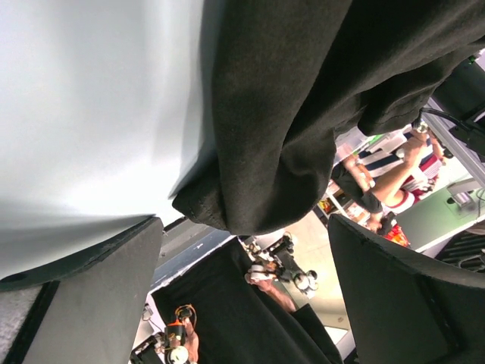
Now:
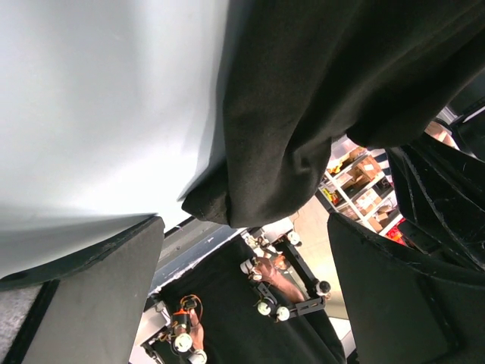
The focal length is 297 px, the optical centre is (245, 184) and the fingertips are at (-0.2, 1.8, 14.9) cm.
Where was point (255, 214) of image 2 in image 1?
[249, 219]
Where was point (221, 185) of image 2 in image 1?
[210, 181]
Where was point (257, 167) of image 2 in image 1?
[252, 164]
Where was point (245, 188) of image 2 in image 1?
[237, 188]
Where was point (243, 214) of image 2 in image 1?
[237, 218]
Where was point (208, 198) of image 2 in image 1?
[197, 195]
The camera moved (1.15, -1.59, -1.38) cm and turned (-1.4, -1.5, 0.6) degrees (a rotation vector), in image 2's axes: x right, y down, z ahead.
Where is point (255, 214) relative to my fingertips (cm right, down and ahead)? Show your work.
Same point in image 1: (249, 219)
Lens distortion: small
Without the rotation = (249, 219) rotated by (1.4, 1.5, -0.6) degrees = (257, 212)
Shift in x = 257 - 255 = 2 px, too small to triangulate
Depth by eye ≈ 16.4 cm
Right of the camera = (x - centre x) · depth / focal length = (255 - 245) · 16.4 / 297 = 0.6 cm
Down from the camera = (y - centre y) · depth / focal length = (214 - 184) · 16.4 / 297 = 1.7 cm
From the fingertips = (right, down, depth) - fingertips = (0.6, 1.7, 16.4) - (-0.2, 1.8, 14.9) = (0.8, -0.1, 1.5) cm
Between the fingers? maybe
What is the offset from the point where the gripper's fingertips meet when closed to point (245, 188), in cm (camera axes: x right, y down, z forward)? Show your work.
Same point in image 1: (237, 188)
Lens distortion: small
Without the rotation = (237, 188) rotated by (1.4, 1.5, -0.6) degrees = (245, 181)
Shift in y = 181 - 188 = -7 px, too small to triangulate
Depth by eye ≈ 13.6 cm
Right of the camera = (x - centre x) · depth / focal length = (245 - 245) · 13.6 / 297 = 0.0 cm
Down from the camera = (y - centre y) · depth / focal length = (188 - 184) · 13.6 / 297 = 0.2 cm
From the fingertips = (right, down, depth) - fingertips = (0.0, 0.2, 13.6) - (-0.2, 1.8, 14.9) = (0.2, -1.6, -1.3) cm
Between the fingers? no
